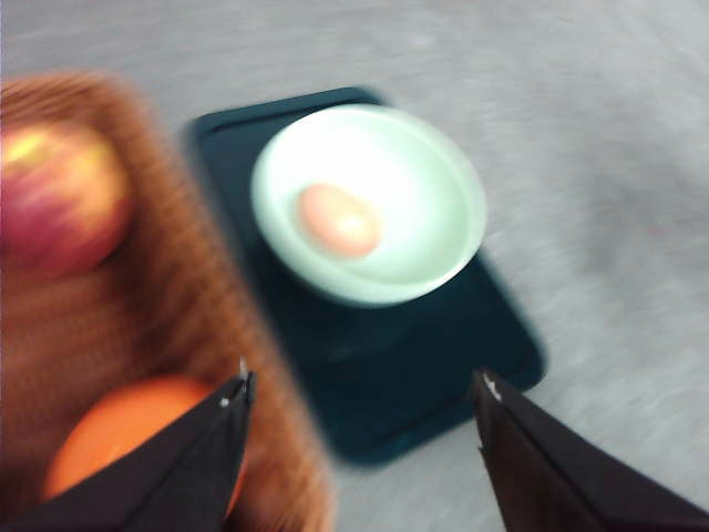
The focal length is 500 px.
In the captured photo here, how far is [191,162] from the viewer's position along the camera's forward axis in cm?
35.4

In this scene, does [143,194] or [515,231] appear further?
[515,231]

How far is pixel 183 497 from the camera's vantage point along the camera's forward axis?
0.086 m

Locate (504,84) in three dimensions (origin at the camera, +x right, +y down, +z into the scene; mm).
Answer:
(130, -172, 483)

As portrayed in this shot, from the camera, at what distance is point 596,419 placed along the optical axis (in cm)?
34.6

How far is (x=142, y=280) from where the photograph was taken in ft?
0.965

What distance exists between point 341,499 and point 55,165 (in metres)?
0.225

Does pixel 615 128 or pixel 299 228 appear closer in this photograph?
pixel 299 228

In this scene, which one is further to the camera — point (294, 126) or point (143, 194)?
point (294, 126)

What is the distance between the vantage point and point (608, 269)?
16.15 inches

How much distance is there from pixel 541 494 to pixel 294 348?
0.235 m

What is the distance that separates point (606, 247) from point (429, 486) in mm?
250

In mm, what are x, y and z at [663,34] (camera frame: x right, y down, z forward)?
(352, -275, 603)

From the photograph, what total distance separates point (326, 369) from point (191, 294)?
9.3cm

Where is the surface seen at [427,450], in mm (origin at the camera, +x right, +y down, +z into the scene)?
(35, 113, 308)

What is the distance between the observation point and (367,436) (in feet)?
0.976

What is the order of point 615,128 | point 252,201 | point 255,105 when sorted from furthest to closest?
point 615,128
point 255,105
point 252,201

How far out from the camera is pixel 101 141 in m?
0.290

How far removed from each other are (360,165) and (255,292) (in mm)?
116

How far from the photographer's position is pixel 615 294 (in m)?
0.400

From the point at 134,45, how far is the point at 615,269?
41.9cm

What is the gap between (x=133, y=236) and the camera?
30.0 cm

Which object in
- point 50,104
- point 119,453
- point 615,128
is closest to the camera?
point 119,453
